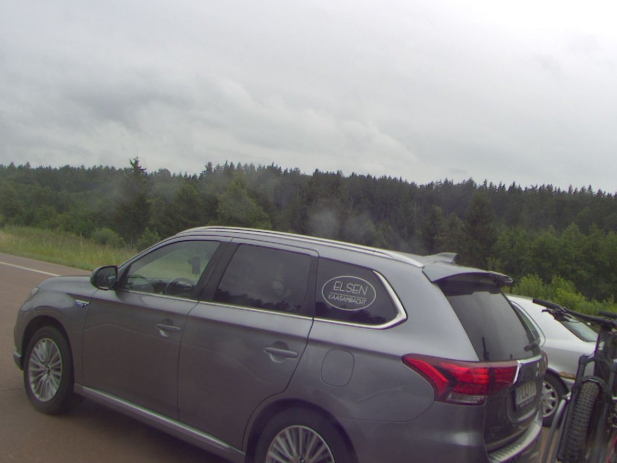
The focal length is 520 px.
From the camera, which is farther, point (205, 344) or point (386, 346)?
point (205, 344)

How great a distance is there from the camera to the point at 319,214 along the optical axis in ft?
204

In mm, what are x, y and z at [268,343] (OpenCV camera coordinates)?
(-226, 624, 3014)

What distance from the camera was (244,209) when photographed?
56379 millimetres

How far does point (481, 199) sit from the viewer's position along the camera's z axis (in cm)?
5147

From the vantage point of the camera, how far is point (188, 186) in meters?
82.5

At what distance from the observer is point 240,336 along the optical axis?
3161 mm

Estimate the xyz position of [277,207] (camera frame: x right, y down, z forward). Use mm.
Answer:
(-4202, -3169, 72380)

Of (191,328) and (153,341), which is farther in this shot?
(153,341)

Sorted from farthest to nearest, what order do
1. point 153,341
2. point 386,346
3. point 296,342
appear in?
point 153,341 > point 296,342 > point 386,346

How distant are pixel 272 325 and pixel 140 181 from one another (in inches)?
3040

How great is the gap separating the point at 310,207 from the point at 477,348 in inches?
2598

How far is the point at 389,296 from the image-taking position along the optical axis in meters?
2.74

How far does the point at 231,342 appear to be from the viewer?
3.17 m

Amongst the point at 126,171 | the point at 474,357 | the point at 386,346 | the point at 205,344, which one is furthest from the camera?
the point at 126,171

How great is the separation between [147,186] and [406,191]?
3931 cm

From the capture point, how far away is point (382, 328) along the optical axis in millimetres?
2725

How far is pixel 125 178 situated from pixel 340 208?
35138mm

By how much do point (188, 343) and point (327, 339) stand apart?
1.00 meters

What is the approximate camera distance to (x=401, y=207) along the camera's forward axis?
190 ft

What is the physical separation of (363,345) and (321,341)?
9.8 inches

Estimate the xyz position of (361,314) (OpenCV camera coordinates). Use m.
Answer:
(0.29, 0.43, 2.76)

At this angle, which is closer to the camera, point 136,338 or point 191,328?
point 191,328
